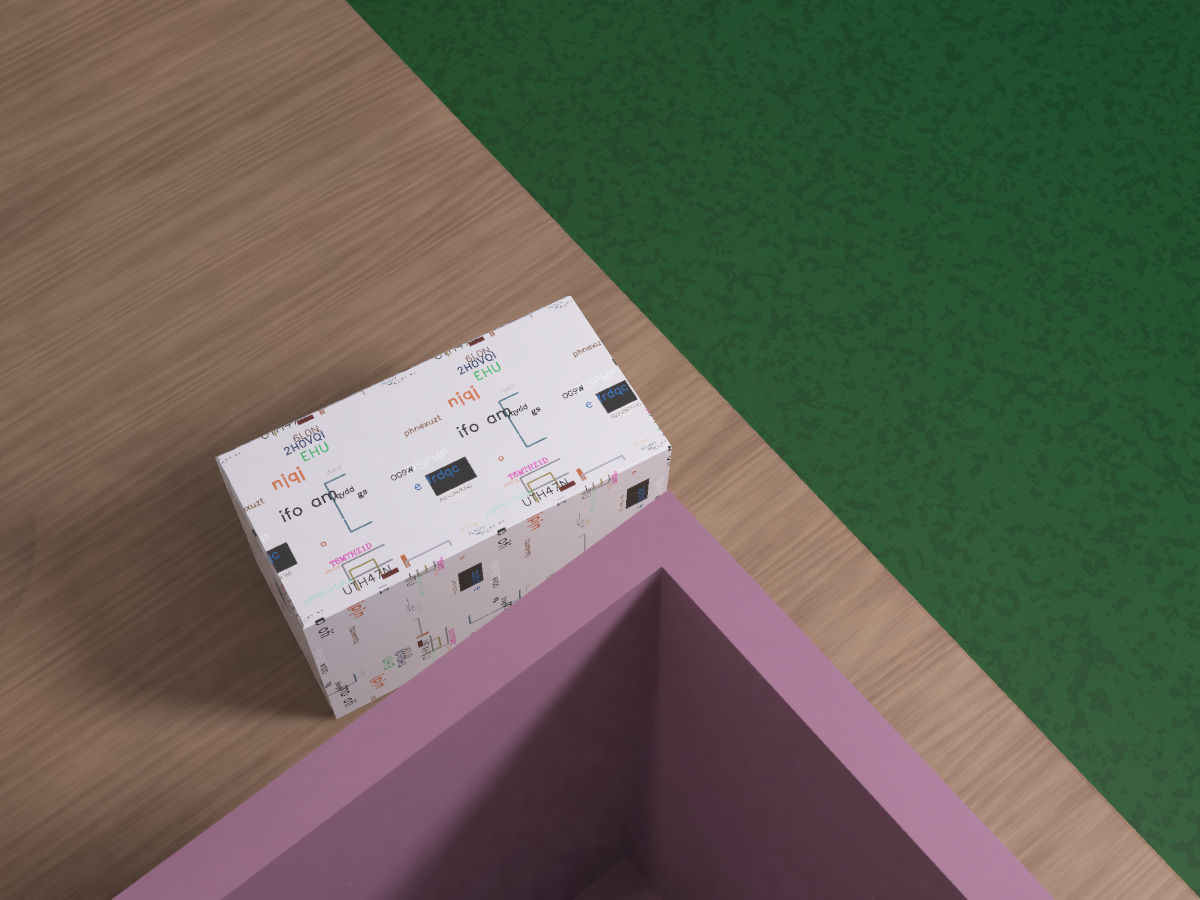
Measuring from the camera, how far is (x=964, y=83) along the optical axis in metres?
1.554

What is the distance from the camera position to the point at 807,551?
0.556 metres

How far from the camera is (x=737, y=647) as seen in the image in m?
0.303

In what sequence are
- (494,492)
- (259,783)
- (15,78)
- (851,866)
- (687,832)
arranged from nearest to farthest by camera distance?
(851,866) → (687,832) → (494,492) → (259,783) → (15,78)

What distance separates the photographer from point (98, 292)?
603 mm

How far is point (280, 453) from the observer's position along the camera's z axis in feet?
1.583

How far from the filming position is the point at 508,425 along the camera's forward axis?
489 millimetres

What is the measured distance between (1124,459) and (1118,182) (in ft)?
0.982

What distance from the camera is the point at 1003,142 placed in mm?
1520

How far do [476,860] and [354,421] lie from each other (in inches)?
6.26

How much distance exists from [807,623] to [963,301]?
943mm

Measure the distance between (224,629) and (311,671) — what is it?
34mm

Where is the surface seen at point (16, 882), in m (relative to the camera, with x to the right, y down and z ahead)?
(-0.181, 0.134, 0.496)

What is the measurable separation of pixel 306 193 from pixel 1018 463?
0.871m

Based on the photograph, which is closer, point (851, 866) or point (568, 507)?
point (851, 866)

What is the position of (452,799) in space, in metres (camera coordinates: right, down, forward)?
(-0.030, 0.072, 0.329)

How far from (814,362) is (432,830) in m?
1.095

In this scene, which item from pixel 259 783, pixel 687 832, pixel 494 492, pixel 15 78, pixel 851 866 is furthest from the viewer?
pixel 15 78

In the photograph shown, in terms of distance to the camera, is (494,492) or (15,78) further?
(15,78)

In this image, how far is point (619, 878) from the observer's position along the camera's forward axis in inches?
19.58

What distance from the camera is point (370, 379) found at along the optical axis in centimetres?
58.7

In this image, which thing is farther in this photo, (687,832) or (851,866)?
(687,832)

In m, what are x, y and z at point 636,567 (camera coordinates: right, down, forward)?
(0.007, 0.023, 0.311)
